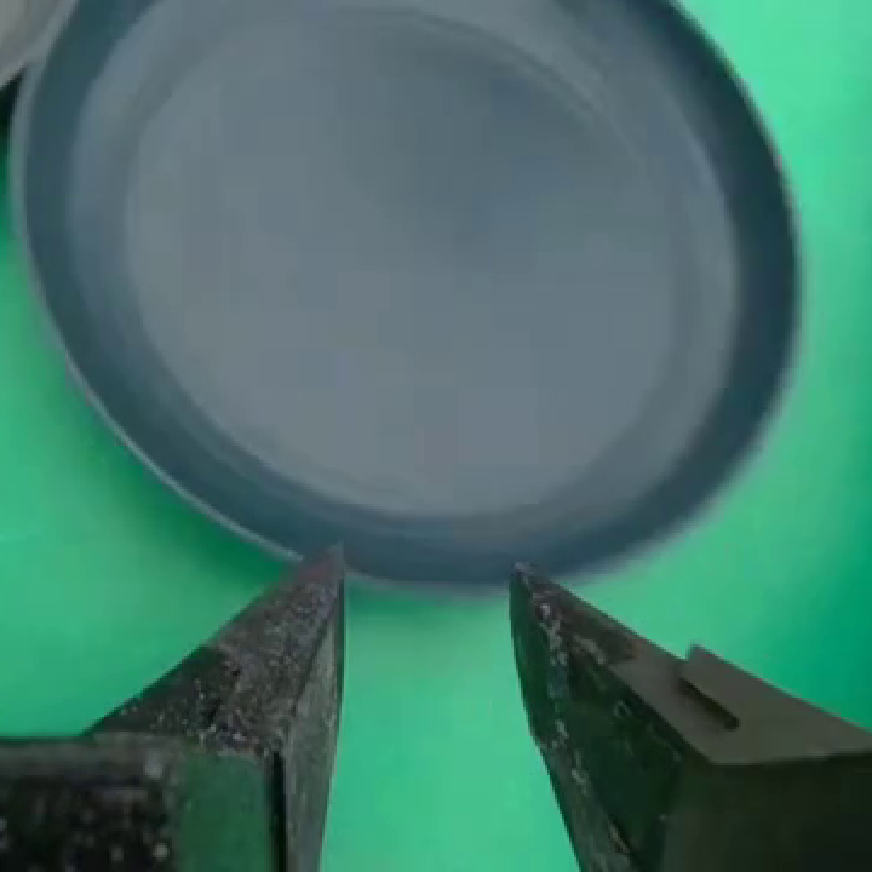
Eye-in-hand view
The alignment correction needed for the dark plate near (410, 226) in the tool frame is 0.8 cm right and 3.6 cm up.
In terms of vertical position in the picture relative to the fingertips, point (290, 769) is further down.
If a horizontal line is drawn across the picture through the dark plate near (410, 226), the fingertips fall below it.
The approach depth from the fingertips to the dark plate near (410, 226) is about 12.1 cm.
